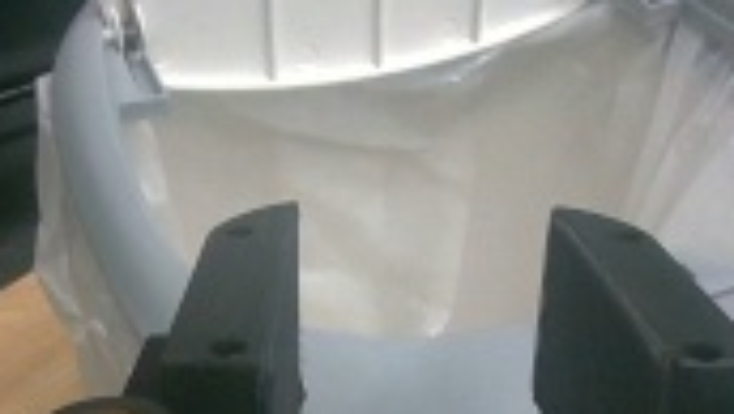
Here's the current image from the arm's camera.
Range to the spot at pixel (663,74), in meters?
0.282

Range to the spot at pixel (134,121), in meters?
0.220

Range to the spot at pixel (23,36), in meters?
1.010

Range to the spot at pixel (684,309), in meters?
0.084

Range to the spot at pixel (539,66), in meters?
0.306

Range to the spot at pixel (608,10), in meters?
0.289

